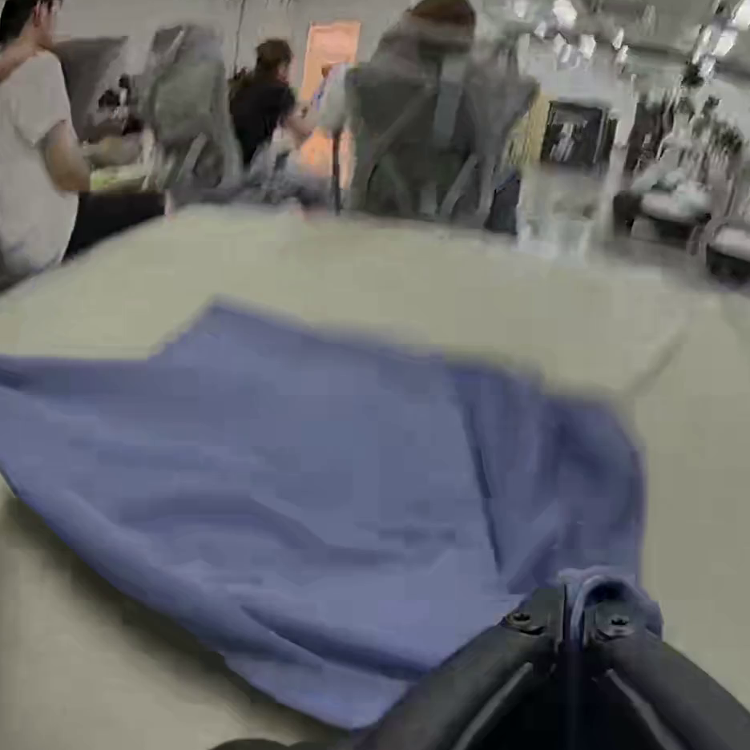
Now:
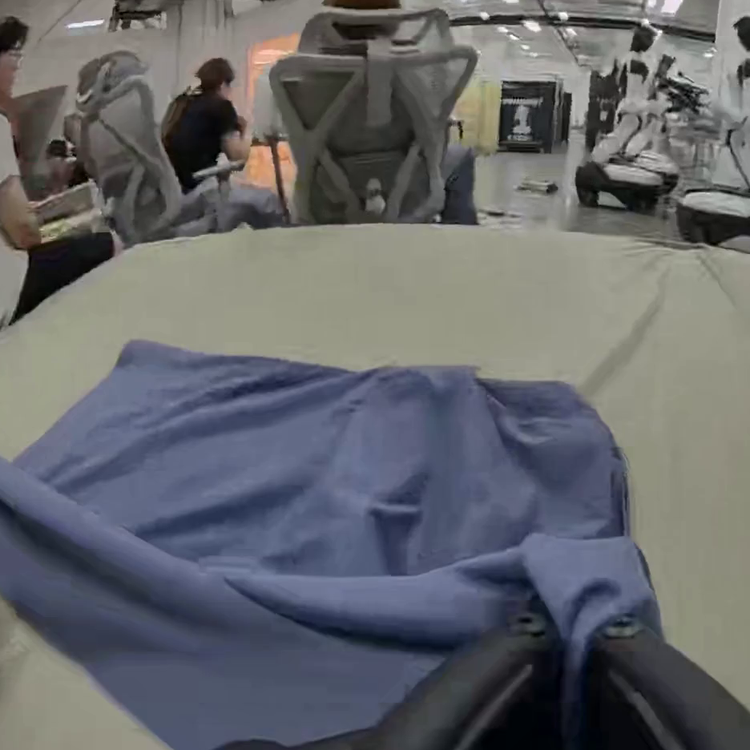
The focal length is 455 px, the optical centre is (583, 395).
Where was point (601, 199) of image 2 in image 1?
[636, 225]
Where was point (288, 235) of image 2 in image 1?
[341, 222]
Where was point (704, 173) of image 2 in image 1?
[738, 211]
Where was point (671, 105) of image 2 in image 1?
[713, 145]
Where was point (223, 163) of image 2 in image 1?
[279, 141]
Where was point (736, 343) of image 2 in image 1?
[745, 383]
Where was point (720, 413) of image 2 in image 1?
[723, 439]
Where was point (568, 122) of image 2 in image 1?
[611, 144]
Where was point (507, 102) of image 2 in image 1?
[554, 120]
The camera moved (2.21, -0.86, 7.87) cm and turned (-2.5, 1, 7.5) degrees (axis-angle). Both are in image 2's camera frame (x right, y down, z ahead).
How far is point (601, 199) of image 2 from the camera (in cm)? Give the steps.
In image 1: (636, 225)
Lens distortion: too large to triangulate
Estimated depth ≈ 348.0 cm
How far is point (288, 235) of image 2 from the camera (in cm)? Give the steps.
In image 1: (341, 222)
Lens distortion: too large to triangulate
Estimated depth ≈ 85.2 cm
